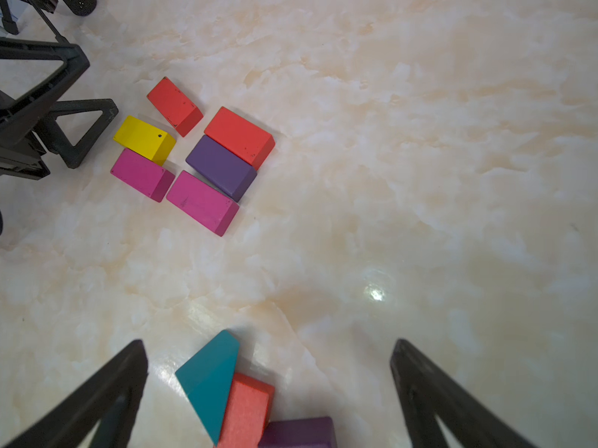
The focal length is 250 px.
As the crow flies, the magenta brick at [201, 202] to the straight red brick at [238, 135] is 0.063 m.
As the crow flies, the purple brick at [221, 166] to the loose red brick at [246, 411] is 0.166 m.
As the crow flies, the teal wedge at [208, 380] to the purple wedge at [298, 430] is 0.060 m.
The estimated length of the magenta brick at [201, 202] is 0.062 m.
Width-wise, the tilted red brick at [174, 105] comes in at 0.029 m.
